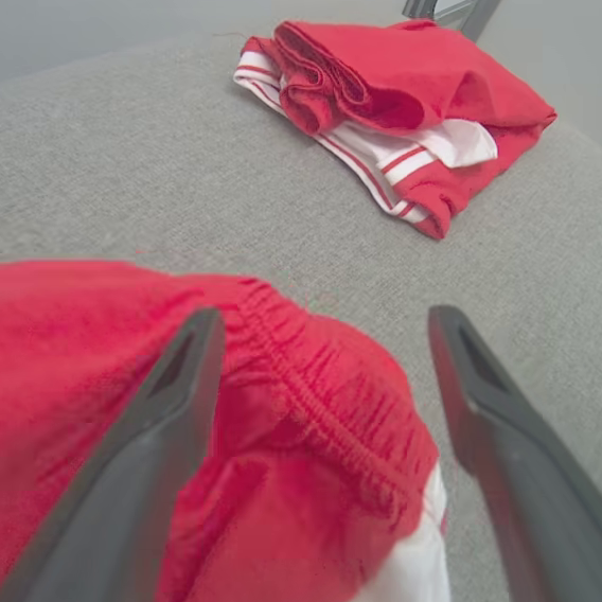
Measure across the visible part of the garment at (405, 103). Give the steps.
Real span ≈ 14.8 cm
Edges: (314, 24), (492, 180)
Apparent span = √((492 − 314)² + (180 − 24)²) = 237 px
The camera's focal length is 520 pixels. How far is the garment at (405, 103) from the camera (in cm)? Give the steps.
Distance = focal length × real span / apparent span = 520 × 14.8 / 237 = 32.5 cm
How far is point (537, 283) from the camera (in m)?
0.311
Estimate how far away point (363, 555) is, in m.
0.116
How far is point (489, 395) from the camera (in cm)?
7.9
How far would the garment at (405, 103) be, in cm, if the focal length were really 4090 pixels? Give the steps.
Distance = focal length × real span / apparent span = 4090 × 14.8 / 237 = 255.4 cm
